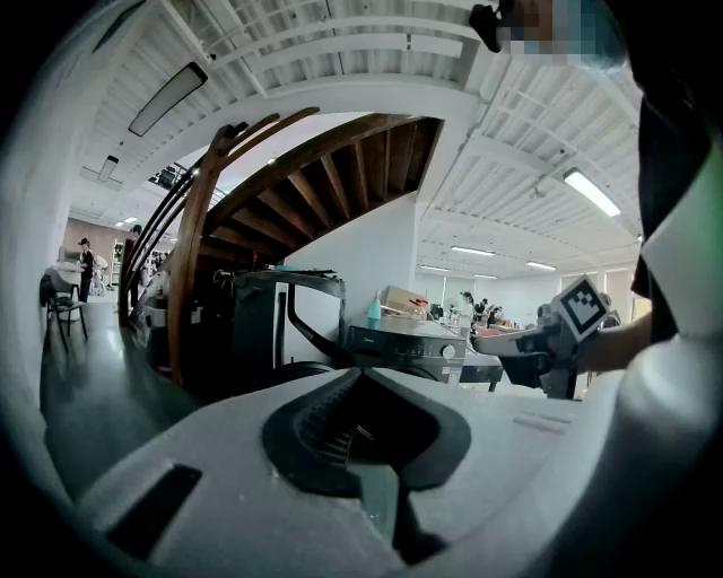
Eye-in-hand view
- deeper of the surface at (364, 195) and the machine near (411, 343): The surface at (364, 195)
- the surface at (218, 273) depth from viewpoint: 1.48 meters
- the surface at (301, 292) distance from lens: 0.95 meters
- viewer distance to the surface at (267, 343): 0.90 meters
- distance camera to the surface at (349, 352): 0.80 meters
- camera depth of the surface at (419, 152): 1.52 meters
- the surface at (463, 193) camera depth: 2.17 meters
